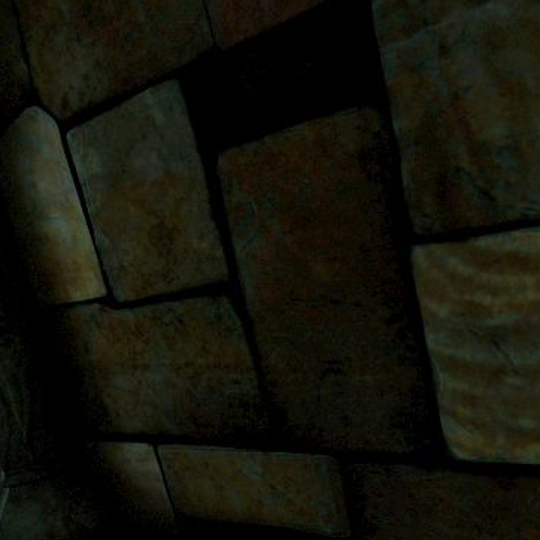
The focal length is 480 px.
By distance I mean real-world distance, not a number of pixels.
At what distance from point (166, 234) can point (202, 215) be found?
4.1 inches

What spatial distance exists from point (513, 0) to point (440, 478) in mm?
738

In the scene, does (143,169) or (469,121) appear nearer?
(469,121)

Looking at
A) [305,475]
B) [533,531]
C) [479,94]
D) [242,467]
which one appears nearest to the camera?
[479,94]

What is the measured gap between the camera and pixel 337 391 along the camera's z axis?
88 centimetres

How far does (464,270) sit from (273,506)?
659 millimetres

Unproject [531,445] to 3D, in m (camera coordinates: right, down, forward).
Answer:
(0.42, 0.28, 0.73)

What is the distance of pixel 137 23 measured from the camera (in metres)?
0.93

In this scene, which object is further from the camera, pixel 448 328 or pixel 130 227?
pixel 130 227

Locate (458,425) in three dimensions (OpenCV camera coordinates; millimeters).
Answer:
(319, 267, 779)

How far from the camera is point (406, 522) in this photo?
2.83 feet

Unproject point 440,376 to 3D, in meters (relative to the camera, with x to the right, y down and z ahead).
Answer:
(0.29, 0.18, 0.78)

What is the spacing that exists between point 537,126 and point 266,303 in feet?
1.71

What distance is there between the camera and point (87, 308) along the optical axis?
1.17m

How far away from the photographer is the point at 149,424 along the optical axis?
3.77ft

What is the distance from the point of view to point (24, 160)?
1.17m

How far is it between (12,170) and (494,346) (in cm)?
113

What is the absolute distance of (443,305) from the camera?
756 mm

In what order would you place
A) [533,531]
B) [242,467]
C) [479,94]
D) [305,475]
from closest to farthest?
[479,94], [533,531], [305,475], [242,467]

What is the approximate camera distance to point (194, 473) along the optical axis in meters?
1.11

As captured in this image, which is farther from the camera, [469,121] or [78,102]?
[78,102]

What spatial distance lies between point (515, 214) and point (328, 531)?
0.72 metres

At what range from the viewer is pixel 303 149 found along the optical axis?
2.70 ft
